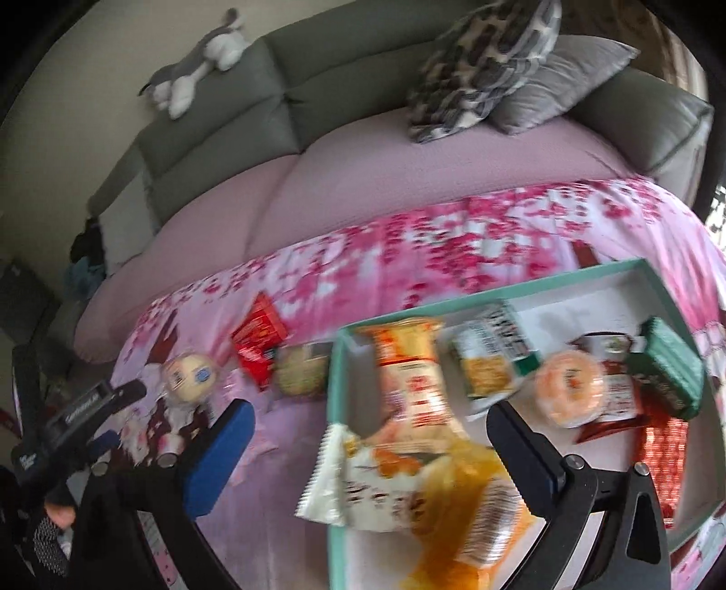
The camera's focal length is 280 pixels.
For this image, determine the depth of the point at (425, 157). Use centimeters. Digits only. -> 38.3
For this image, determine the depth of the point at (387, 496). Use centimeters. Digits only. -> 14.2
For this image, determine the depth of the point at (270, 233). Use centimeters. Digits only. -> 45.6
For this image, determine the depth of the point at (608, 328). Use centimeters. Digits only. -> 16.7
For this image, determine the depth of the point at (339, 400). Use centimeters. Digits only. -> 19.7
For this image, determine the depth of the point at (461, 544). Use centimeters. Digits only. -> 10.0
